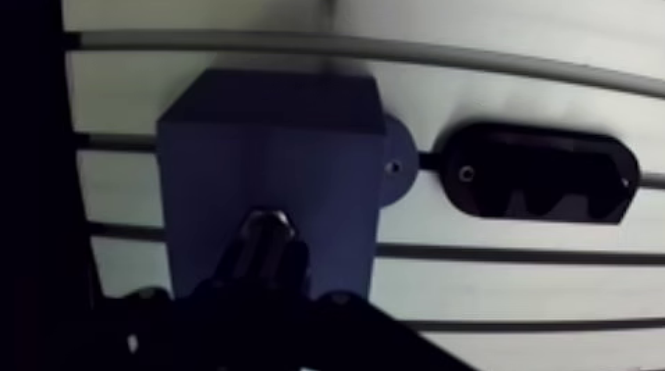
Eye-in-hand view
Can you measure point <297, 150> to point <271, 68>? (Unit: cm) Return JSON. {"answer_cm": 7}
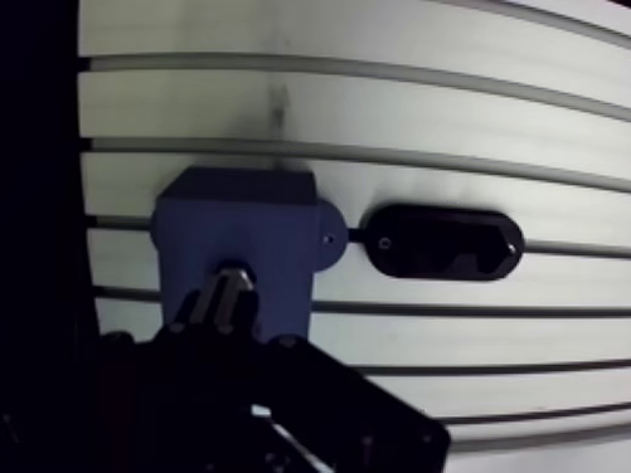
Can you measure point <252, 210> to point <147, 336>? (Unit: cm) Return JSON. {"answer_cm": 16}
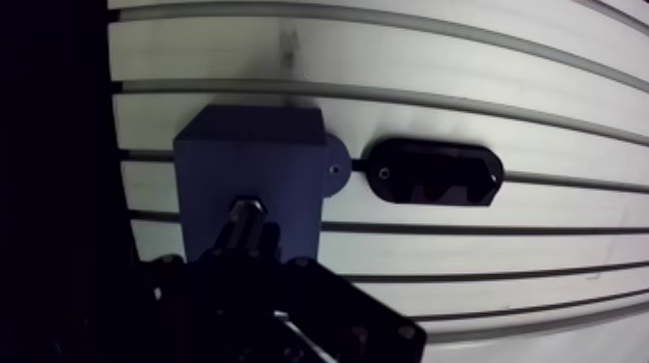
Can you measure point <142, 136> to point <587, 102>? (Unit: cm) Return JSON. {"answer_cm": 34}
